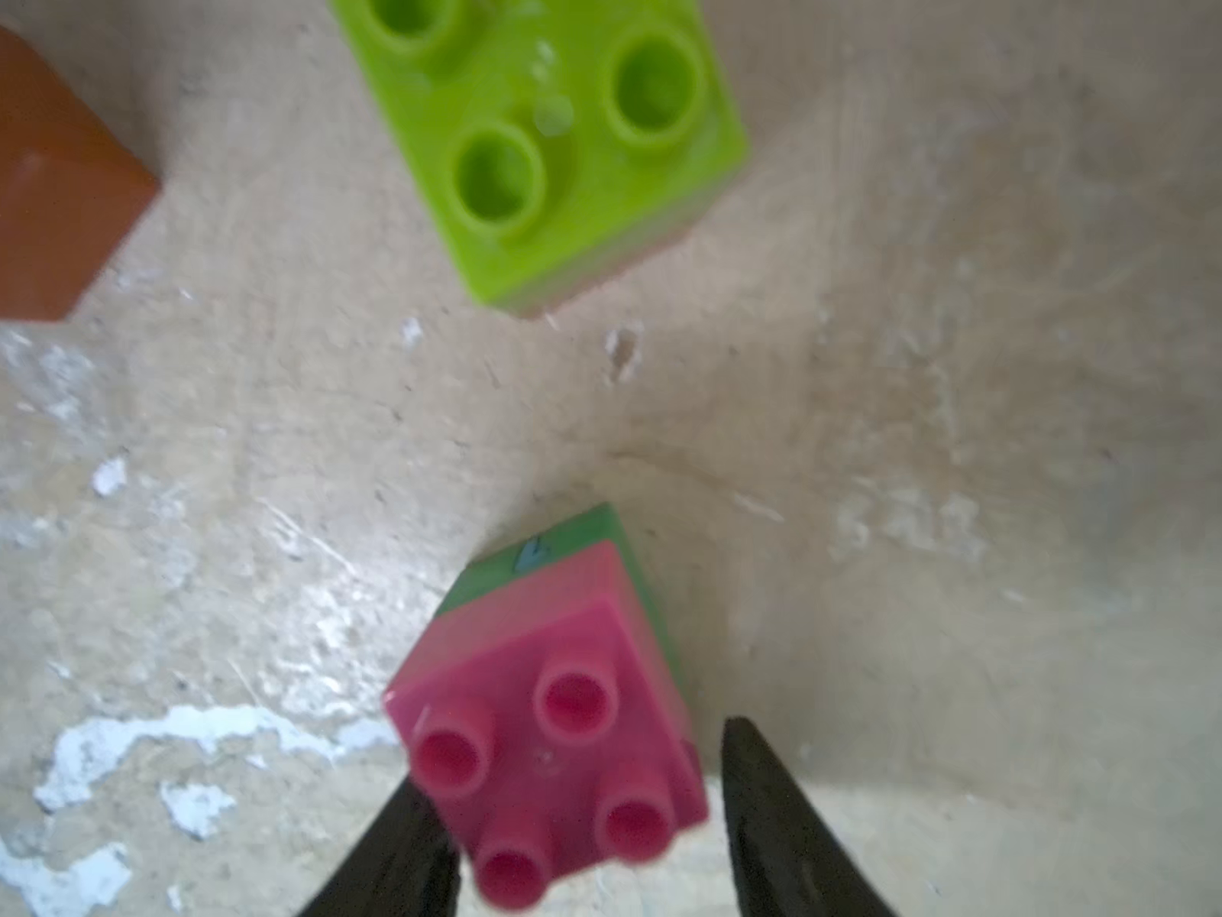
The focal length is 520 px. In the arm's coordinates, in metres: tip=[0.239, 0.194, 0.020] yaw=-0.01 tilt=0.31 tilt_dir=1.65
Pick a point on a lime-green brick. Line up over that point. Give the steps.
Lime-green brick: pixel (560, 112)
Where the gripper would land: (595, 711)
Gap right in the picture ≈ -0.004 m
Gap up in the picture ≈ 0.088 m
Picture right, in the arm's axes = (cos(yaw), sin(yaw)) = (cos(-0.01), sin(-0.01)) = (1.000, -0.010)
Picture up, in the arm's axes = (-sin(yaw), cos(yaw)) = (0.010, 1.000)
Move = gap right · picture right + gap up · picture up = -0.004 · (1.000, -0.010) + 0.088 · (0.010, 1.000) = (-0.003, 0.088) m
Goal = tip + move = (0.239, 0.194) + (-0.003, 0.088) = (0.236, 0.282) m
Distance to move = √((-0.003)² + 0.088²) = 0.088 m
Lined up before moving (within 0.02 m)? 0.088 ≥ 0.02, so no
